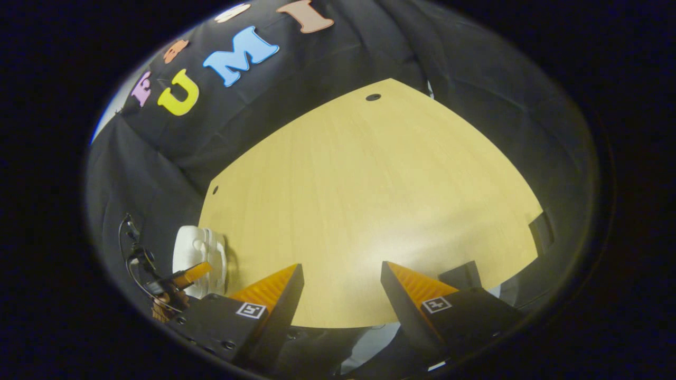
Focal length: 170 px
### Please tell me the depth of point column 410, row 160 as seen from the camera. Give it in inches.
About 11.8 in from the camera.

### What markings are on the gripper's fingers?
Each finger has a square black-and-white printed marker on it.

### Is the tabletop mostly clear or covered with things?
The tabletop is mostly clear.

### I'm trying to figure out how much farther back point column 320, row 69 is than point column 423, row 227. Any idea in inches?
Looks like 13.2 in.

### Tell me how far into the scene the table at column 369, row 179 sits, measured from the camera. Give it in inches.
Approximately 12.7 in.

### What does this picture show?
A fisheye view from a gripper shows a light wooden table with a white object at its left edge, dark cloth around it, and colorful letters on the cloth behind.

